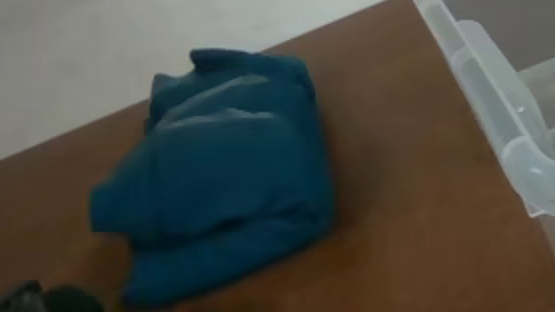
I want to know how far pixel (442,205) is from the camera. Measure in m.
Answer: approx. 0.362 m
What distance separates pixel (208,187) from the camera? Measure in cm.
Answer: approx. 37.6 cm
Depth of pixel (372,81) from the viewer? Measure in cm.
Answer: approx. 50.7 cm
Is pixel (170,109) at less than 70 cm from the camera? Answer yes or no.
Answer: yes
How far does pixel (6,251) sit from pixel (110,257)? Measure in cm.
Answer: approx. 11.9 cm
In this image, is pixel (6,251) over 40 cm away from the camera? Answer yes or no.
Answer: yes
